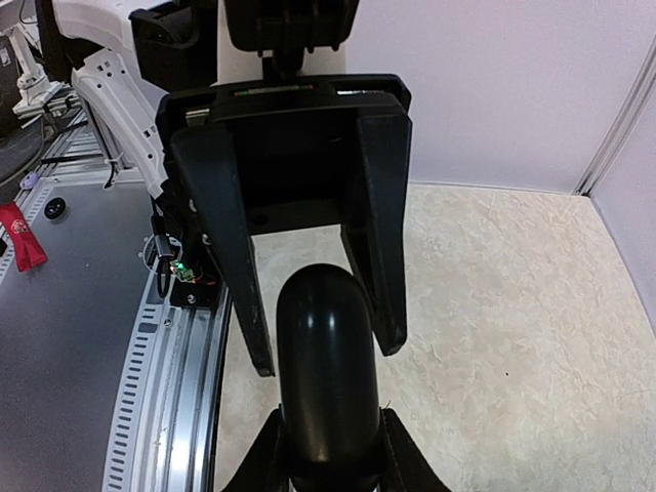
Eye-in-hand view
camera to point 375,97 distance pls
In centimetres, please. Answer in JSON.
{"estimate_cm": 12.4}
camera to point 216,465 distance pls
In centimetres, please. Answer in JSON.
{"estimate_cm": 32.2}
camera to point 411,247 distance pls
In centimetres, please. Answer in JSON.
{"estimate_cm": 52.1}
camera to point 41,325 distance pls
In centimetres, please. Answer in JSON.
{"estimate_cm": 40.4}
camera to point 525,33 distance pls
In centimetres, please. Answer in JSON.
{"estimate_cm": 41.4}
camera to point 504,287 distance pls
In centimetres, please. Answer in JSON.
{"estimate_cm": 47.8}
